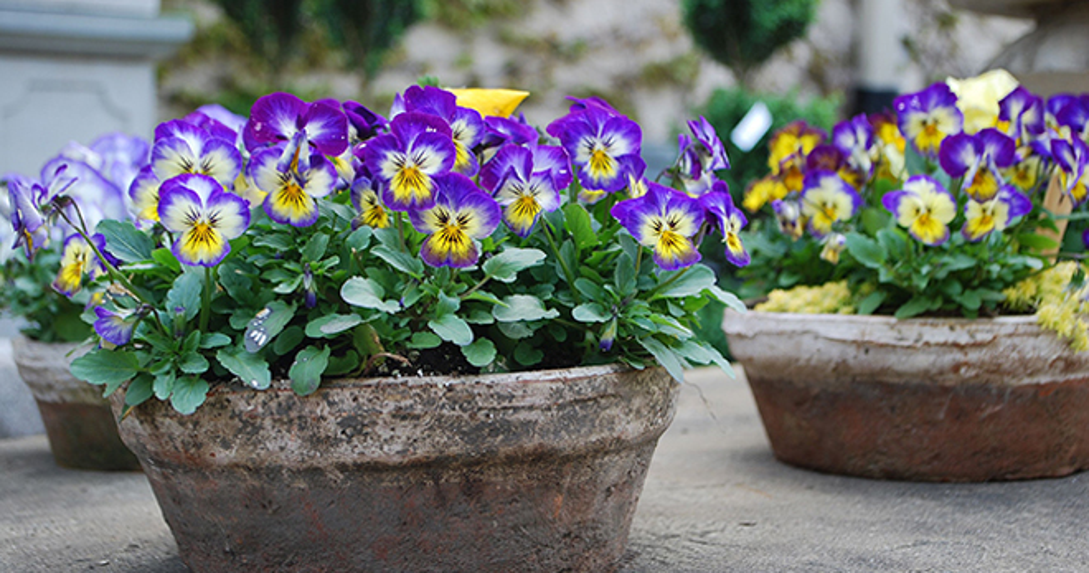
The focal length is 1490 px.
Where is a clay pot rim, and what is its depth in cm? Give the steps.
Location: (439, 378)
Endpoints: (208, 392), (654, 369)
Size in pixels = √((654 - 208)² + (392 - 369)²) = 447 px
True size ≈ 25.0 cm
Depth = focal length × true size / size in pixels = 1490 × 25.0 / 447 = 83.3 cm
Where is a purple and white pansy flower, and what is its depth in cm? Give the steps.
Location: (297, 121)
Endpoints: (249, 119), (347, 129)
Size in pixels = √((347 - 249)² + (129 - 119)²) = 99 px
True size ≈ 5.5 cm
Depth = focal length × true size / size in pixels = 1490 × 5.5 / 99 = 82.8 cm
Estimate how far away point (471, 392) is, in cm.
82.0
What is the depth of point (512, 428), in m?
0.82
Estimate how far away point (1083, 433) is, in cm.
109.3
